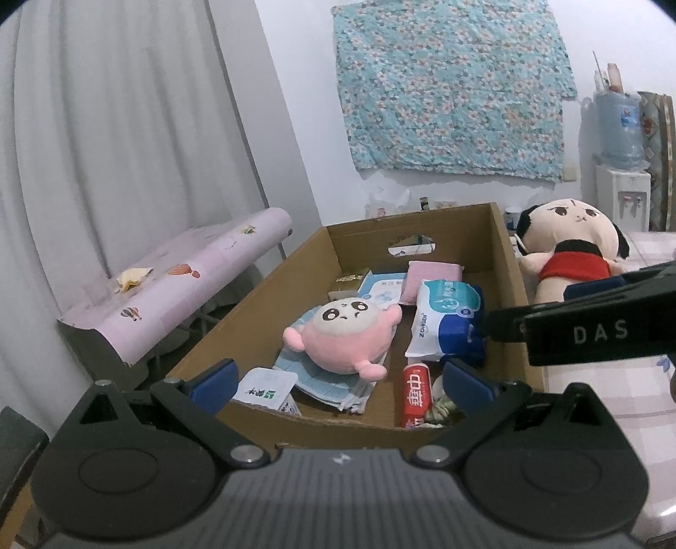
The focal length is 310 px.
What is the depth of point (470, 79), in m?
1.275
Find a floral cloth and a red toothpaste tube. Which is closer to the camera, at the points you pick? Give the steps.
Floral cloth: pixel (451, 85), depth: about 133.8 cm
Red toothpaste tube: pixel (415, 395), depth: about 26.4 cm
Compare the depths: 26.4 < 133.8
Closer: red toothpaste tube
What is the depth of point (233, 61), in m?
1.194
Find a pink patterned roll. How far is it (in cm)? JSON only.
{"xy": [182, 287], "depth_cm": 70.7}
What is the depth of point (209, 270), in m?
0.788
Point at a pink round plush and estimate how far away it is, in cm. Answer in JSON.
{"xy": [342, 334], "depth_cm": 30.4}
